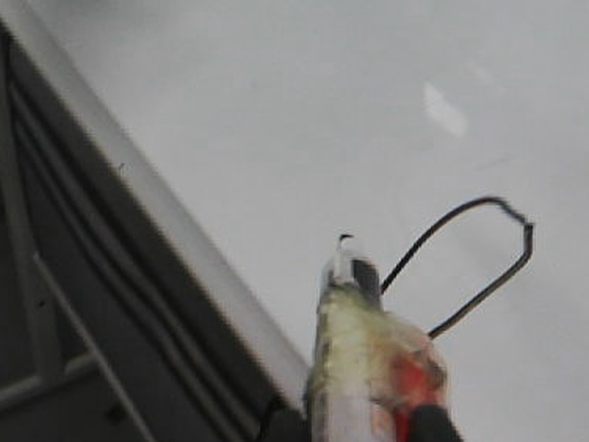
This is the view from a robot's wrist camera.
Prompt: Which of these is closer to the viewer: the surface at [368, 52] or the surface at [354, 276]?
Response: surface at [354, 276]

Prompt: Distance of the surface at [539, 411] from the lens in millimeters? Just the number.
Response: 278

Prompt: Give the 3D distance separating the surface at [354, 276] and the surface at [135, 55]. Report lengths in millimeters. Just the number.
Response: 292

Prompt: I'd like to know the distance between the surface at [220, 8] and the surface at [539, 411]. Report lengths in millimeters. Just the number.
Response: 256

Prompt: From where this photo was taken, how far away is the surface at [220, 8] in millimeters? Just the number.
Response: 407

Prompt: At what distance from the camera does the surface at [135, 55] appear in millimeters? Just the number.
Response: 421

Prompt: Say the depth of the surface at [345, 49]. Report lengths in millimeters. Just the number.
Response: 373

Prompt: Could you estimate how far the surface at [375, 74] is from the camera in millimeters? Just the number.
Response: 362

